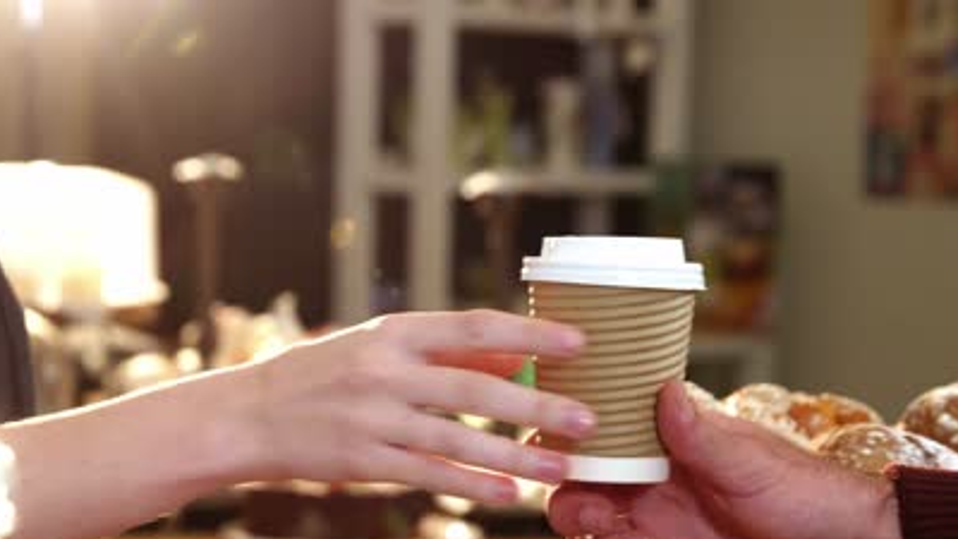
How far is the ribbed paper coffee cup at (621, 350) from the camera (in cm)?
109.7
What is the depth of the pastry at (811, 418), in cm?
136.0
